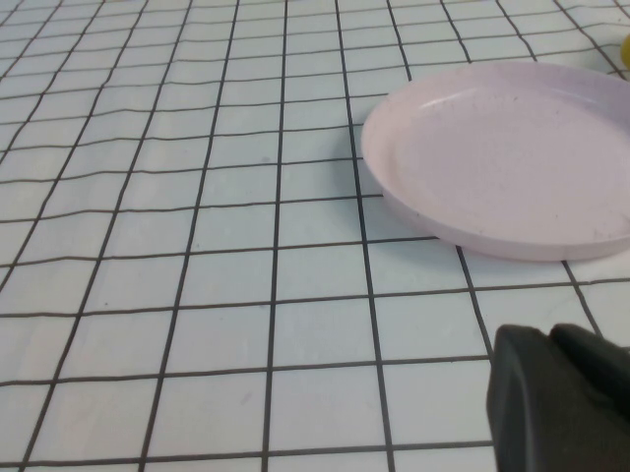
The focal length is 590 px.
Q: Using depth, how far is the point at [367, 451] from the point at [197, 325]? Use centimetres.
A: about 10.4 cm
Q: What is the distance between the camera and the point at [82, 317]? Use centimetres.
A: about 30.0 cm
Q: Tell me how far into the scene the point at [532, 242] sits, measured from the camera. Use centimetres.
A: about 27.9 cm
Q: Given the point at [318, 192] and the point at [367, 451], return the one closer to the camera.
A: the point at [367, 451]
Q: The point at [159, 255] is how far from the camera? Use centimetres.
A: about 32.9 cm
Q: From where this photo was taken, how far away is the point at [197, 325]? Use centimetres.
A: about 28.8 cm
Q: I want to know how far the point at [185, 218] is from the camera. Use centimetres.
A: about 35.0 cm
